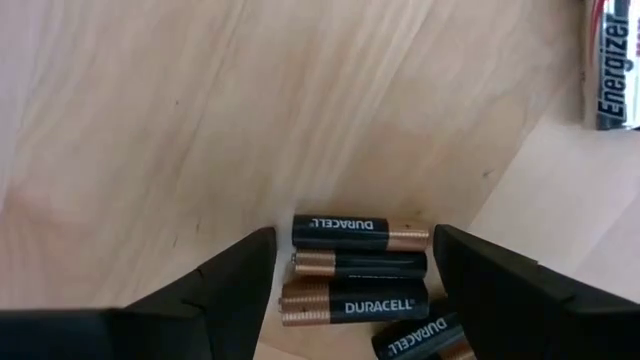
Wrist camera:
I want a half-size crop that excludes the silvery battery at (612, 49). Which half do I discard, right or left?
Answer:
right
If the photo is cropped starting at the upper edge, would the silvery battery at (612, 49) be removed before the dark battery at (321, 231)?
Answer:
yes
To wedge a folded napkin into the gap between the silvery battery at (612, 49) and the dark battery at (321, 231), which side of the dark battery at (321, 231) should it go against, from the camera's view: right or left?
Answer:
right
